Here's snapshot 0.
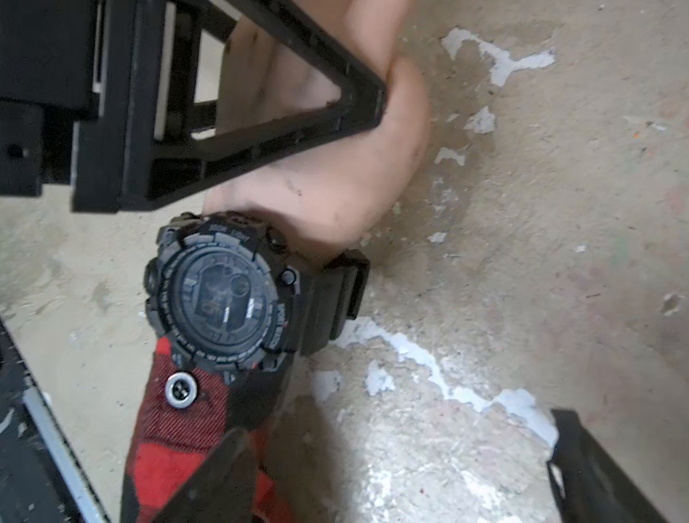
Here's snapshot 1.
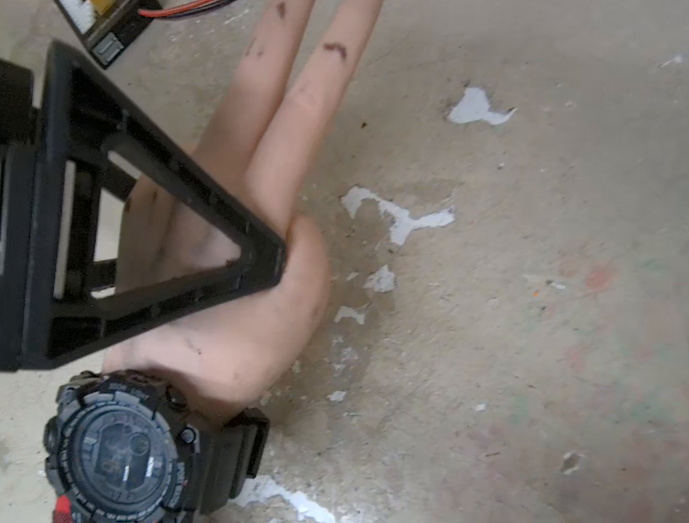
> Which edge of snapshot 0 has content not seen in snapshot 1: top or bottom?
bottom
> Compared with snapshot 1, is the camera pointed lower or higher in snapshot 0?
lower
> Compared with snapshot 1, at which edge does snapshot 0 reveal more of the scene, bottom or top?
bottom
